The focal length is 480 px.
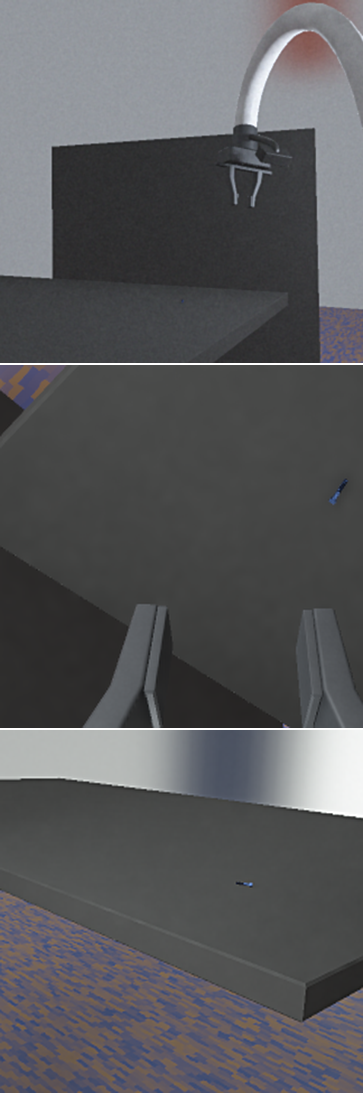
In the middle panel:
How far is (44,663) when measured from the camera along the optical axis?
747 millimetres

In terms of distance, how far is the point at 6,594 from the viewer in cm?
77.6

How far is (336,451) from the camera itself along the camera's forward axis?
31.3 cm

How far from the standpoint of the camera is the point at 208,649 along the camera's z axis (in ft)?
1.387

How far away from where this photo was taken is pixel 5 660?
2.292 ft

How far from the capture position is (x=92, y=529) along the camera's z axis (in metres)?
0.343

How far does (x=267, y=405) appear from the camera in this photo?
0.961 ft
